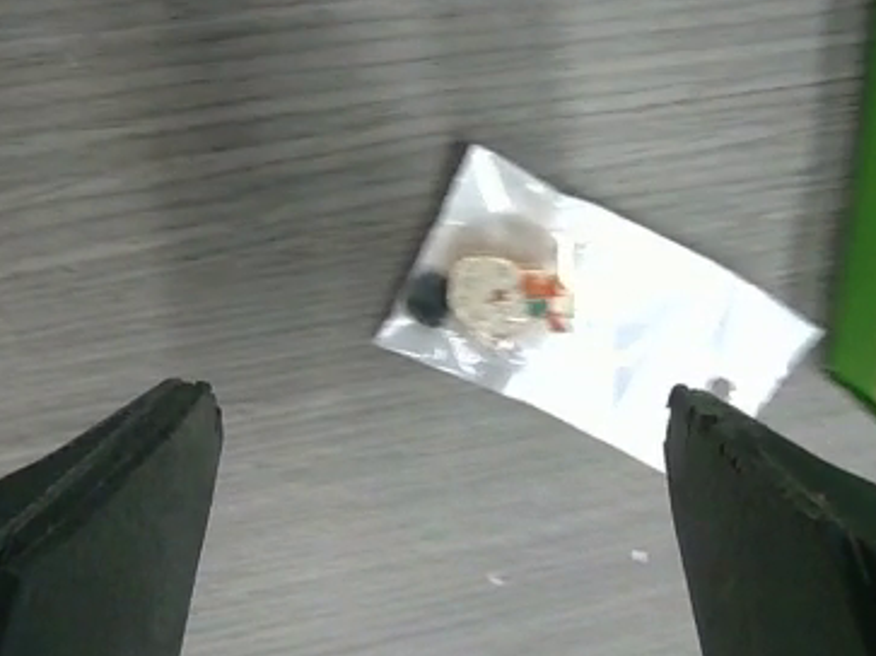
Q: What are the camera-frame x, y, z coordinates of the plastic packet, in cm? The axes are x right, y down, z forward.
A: 1.6, 0.1, 19.2
